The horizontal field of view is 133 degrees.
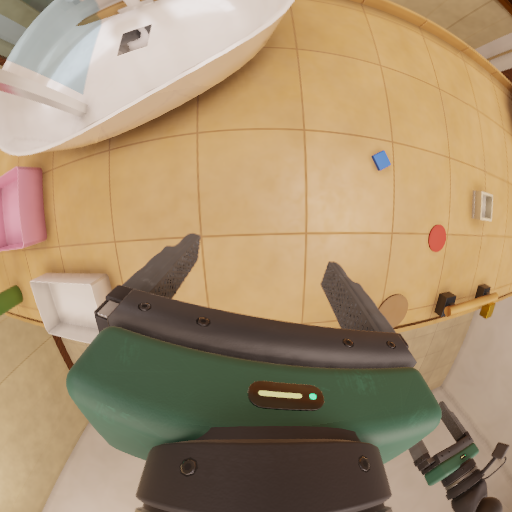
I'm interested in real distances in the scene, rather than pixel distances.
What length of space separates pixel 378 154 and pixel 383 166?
1.04 inches

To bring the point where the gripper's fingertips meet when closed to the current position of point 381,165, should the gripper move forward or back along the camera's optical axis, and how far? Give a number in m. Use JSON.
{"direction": "forward", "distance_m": 0.181}

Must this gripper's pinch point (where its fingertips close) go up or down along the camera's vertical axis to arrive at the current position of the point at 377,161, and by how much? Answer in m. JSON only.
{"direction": "up", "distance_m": 0.192}

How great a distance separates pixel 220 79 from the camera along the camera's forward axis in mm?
269

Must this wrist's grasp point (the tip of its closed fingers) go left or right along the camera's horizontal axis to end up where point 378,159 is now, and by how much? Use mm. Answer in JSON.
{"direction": "right", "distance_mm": 238}

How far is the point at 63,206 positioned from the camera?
379mm

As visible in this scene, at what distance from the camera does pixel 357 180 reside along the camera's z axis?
1.261 feet

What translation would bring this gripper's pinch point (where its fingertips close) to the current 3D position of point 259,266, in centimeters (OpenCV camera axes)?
(0.1, 1.6, 24.1)

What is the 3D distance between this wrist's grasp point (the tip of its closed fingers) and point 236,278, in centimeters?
25.4

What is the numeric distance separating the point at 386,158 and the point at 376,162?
28 mm

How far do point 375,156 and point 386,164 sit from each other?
3.0cm

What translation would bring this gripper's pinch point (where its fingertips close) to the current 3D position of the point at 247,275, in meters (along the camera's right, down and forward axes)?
(-0.023, 0.034, 0.245)

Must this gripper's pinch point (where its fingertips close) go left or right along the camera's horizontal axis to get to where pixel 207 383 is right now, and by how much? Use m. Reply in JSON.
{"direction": "left", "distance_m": 0.018}

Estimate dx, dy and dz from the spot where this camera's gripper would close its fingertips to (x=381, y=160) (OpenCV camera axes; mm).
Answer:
(246, -196, 178)

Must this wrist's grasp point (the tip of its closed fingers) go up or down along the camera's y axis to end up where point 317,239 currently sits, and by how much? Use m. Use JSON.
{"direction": "up", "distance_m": 0.036}

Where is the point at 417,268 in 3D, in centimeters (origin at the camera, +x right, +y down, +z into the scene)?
(39.4, 3.1, 43.6)

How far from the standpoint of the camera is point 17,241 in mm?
391

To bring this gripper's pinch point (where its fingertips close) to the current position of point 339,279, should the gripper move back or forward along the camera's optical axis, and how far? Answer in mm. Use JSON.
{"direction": "back", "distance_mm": 32}

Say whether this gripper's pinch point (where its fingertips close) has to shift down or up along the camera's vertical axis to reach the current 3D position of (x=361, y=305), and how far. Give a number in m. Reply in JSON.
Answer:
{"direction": "down", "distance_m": 0.026}

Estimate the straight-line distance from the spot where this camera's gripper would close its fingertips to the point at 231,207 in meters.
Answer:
0.24
